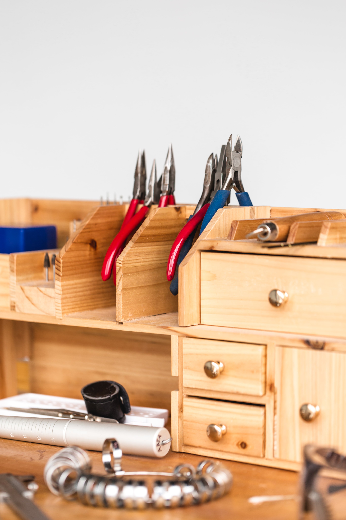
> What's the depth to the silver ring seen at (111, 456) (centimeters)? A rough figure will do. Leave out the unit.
68
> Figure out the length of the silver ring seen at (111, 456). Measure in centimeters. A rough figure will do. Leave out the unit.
2
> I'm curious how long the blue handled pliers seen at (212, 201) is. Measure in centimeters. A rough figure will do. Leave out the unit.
12
